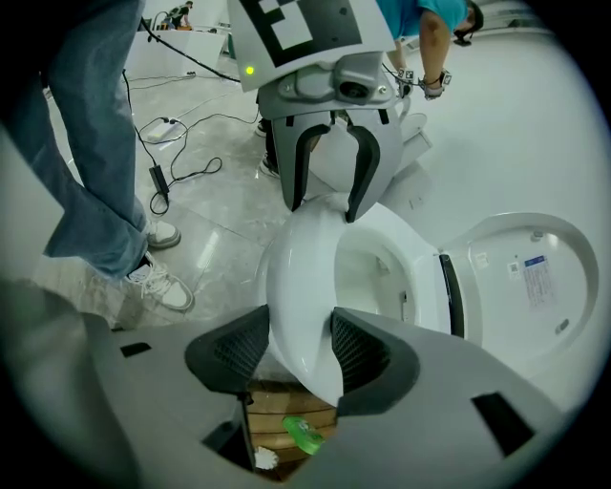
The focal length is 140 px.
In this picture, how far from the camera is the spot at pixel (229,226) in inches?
around 23.1 inches
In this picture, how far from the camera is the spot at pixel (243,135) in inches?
around 33.2 inches
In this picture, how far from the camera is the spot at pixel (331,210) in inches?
around 5.3 inches
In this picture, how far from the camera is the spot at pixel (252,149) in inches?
around 32.7 inches
